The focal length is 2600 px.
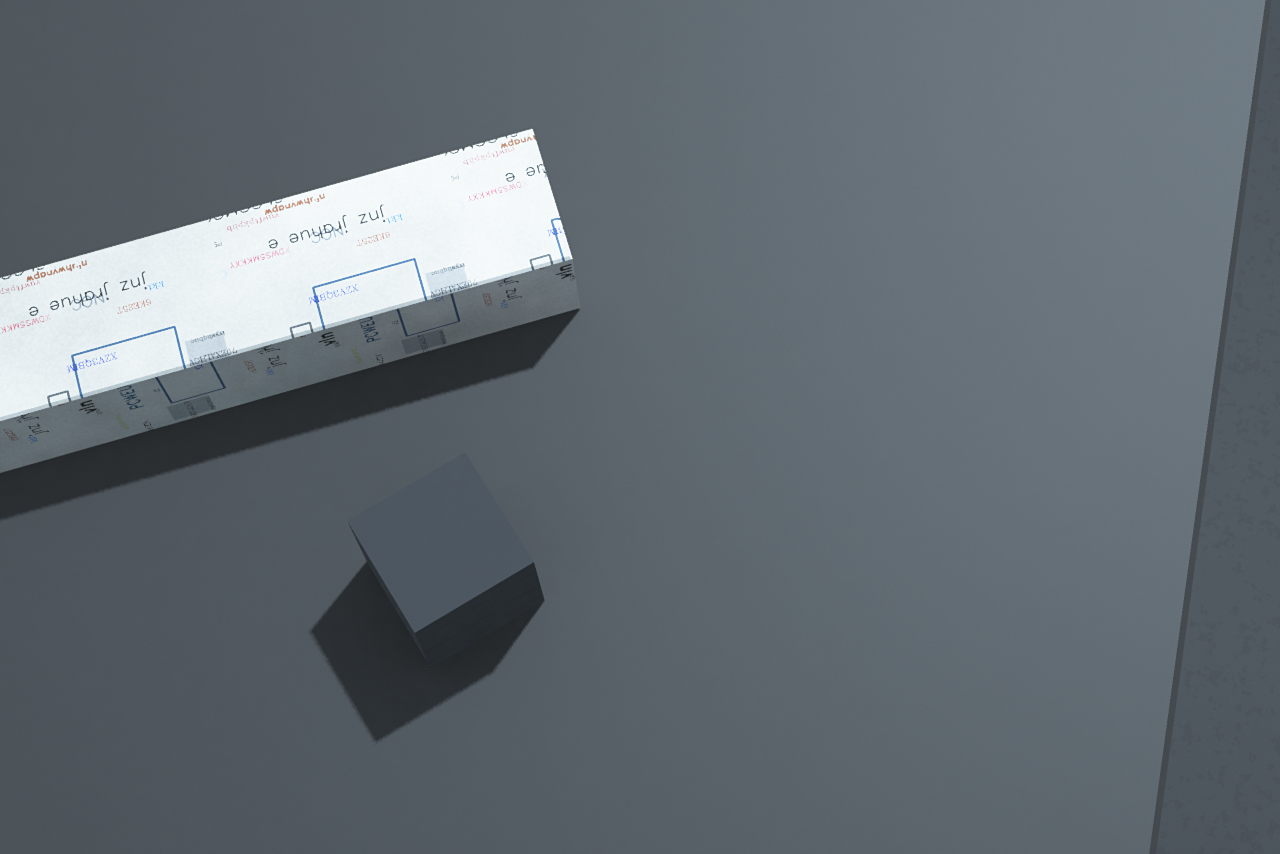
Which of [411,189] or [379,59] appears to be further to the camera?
[379,59]

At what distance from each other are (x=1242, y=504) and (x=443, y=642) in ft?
2.869

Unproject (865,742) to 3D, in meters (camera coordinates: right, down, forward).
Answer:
(0.061, 0.086, 0.704)

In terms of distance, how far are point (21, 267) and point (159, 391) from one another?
75mm

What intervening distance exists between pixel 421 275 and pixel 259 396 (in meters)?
0.064

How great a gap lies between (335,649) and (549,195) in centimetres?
14.0

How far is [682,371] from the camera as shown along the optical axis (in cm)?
74.4

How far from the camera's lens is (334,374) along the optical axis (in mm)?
745

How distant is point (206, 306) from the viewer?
0.717 metres

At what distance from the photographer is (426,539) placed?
2.267 feet

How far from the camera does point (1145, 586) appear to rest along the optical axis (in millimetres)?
716

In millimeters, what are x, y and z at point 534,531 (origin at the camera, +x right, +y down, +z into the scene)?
(-30, 29, 729)

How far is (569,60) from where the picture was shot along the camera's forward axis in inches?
30.69

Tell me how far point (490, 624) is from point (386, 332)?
3.44 inches

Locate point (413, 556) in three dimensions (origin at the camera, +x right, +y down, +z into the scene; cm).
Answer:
(-6.0, 3.4, 69.0)

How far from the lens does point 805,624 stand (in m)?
0.716

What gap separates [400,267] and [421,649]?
0.347ft

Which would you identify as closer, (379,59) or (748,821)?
(748,821)

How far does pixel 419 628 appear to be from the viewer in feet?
2.240

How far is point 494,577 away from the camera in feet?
2.253

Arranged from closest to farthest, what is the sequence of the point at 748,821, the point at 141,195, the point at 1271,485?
1. the point at 748,821
2. the point at 141,195
3. the point at 1271,485

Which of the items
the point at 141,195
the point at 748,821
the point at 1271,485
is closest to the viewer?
the point at 748,821

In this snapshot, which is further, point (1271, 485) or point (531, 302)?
point (1271, 485)
